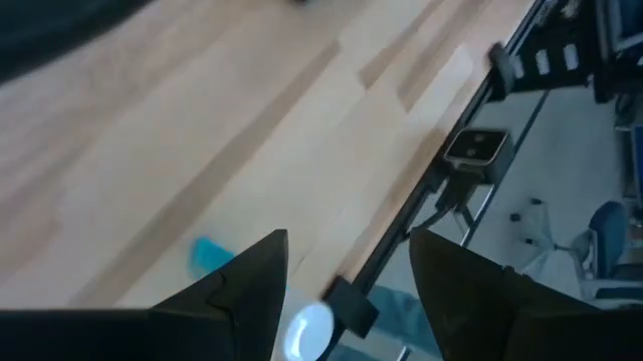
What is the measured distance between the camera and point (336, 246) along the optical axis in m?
0.24

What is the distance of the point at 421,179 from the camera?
29.0 centimetres

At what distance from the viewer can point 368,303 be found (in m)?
0.25

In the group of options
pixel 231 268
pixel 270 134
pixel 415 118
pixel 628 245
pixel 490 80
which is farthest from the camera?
pixel 628 245

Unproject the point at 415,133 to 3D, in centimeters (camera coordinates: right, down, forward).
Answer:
(7.9, -4.3, 28.1)

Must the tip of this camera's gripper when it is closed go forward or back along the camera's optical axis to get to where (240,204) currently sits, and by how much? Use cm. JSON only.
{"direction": "forward", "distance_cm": 7.9}

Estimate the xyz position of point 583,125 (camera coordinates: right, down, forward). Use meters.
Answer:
(2.568, -0.573, 3.184)

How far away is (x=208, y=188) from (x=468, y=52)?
288mm

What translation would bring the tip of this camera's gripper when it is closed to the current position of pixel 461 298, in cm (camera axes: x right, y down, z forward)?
(2.2, 0.8, -3.4)

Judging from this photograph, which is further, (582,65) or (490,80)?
(582,65)

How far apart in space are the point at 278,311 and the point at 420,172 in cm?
22.6

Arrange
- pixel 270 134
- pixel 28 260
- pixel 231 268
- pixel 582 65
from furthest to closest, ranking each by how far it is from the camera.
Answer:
pixel 582 65 → pixel 270 134 → pixel 28 260 → pixel 231 268

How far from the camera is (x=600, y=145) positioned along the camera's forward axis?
140.89 inches

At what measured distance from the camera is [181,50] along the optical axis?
0.531 feet

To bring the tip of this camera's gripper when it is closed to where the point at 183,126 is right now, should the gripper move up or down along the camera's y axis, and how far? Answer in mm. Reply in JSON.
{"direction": "up", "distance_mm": 48}

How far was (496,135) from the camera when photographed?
27.7cm

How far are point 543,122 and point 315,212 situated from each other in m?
2.99

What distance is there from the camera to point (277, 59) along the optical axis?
0.19 m

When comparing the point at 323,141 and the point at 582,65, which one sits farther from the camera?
the point at 582,65

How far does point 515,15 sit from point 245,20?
355mm

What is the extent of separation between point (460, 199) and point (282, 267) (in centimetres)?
21.8

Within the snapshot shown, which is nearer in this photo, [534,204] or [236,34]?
[236,34]

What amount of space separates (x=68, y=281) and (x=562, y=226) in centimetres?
371.2

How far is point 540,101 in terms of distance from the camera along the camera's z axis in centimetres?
253.0

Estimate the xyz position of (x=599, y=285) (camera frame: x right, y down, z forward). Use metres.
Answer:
(1.738, 0.642, 2.029)

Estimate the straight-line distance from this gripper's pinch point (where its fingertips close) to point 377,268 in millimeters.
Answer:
166

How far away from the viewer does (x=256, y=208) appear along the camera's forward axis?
194 mm
